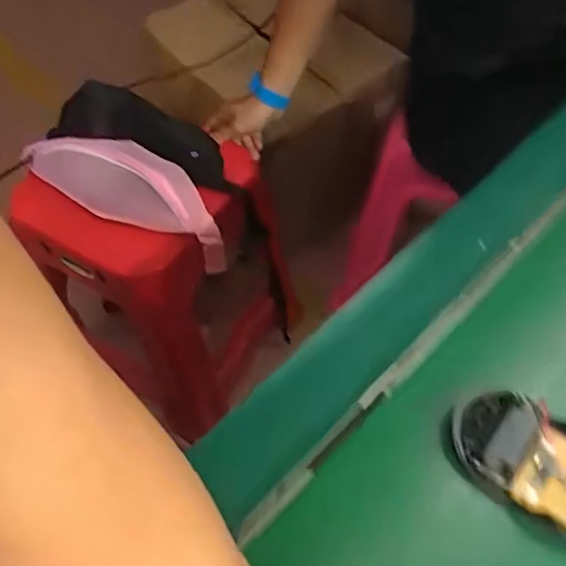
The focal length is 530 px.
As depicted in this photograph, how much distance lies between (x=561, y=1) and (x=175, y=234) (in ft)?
2.21

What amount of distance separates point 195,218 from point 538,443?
1.751 ft

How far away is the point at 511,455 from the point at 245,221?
0.63 meters

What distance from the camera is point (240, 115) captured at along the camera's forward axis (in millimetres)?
830

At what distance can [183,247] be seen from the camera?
747mm

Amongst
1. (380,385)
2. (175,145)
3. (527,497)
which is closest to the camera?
(527,497)

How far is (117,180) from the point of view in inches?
28.68

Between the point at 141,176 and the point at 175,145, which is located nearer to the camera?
the point at 141,176

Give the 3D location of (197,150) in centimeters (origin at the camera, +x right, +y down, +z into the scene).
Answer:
(-12.6, -19.7, 78.9)

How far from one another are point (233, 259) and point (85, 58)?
25.32 inches

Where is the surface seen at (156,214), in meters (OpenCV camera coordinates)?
(-0.173, -0.094, 0.729)

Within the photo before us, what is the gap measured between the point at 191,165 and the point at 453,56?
69.6cm

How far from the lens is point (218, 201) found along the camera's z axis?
0.81m

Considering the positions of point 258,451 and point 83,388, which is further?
point 258,451

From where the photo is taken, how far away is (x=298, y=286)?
1340 millimetres

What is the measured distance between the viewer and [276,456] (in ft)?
1.08

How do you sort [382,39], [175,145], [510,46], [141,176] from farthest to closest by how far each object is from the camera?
1. [382,39]
2. [510,46]
3. [175,145]
4. [141,176]

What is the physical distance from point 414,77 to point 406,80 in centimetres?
1.8

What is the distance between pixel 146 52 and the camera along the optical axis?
1.20m

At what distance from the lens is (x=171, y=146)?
0.79 metres

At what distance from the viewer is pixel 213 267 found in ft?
2.49

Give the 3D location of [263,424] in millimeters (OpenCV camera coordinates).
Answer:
(-12, 87, 327)

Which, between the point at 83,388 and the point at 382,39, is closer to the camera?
the point at 83,388
